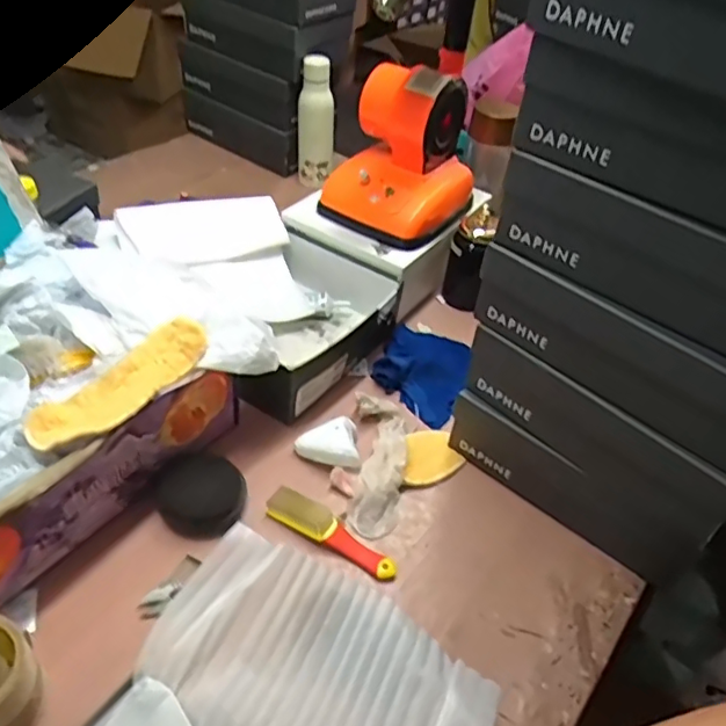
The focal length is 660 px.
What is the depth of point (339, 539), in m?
0.701
